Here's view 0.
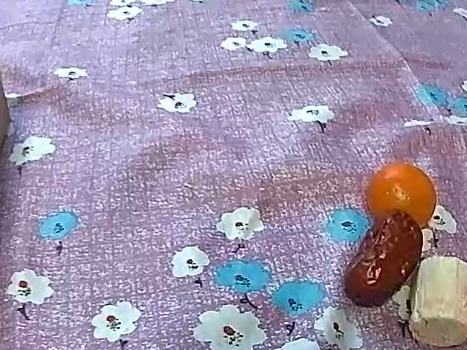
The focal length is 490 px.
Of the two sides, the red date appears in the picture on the right.
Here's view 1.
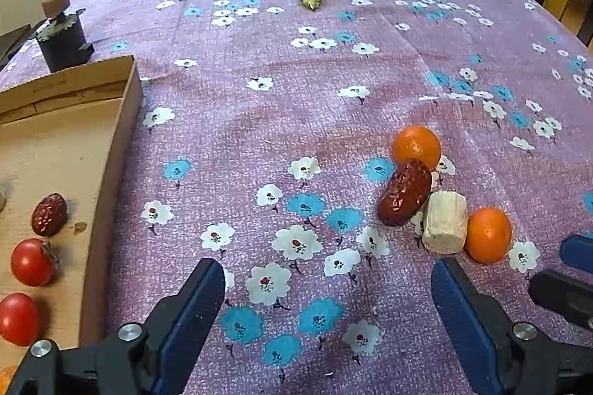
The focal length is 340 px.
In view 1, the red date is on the right.
